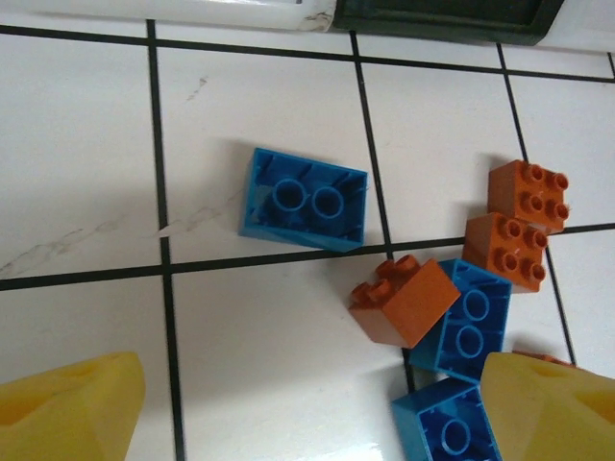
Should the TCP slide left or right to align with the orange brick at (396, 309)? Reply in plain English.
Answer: Right, that's it.
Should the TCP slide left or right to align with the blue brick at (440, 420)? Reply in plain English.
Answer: Right, that's it.
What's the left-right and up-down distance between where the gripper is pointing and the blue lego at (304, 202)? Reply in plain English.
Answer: Jog 0.1 inches to the left and 0.7 inches up.
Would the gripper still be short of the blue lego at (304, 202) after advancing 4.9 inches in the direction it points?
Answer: Nope
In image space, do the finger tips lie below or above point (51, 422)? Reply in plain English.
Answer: The finger tips appear above point (51, 422) in the frame.
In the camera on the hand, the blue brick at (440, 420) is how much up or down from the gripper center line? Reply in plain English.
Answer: Moving 2.5 inches down aligns it.
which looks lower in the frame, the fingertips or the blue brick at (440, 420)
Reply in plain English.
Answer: The blue brick at (440, 420) is lower in the frame.
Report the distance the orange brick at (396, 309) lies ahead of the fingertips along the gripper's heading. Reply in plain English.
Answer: It's 1.8 inches.
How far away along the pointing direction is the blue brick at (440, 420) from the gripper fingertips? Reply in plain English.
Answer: 1.4 inches more.
